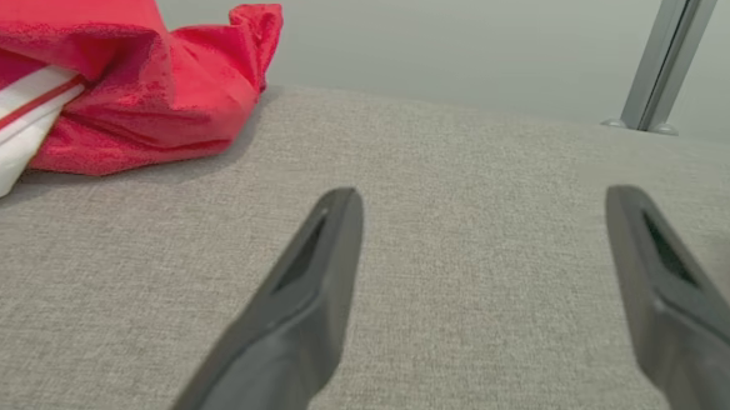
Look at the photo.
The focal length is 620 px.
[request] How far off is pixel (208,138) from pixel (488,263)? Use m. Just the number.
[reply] 0.146
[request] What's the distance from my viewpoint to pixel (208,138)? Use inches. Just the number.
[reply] 12.5
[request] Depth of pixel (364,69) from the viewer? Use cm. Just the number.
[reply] 70.9
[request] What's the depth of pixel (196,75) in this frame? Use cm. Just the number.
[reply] 31.6
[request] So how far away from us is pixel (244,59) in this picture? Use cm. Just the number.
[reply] 38.0
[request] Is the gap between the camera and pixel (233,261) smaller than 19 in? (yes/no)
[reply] yes
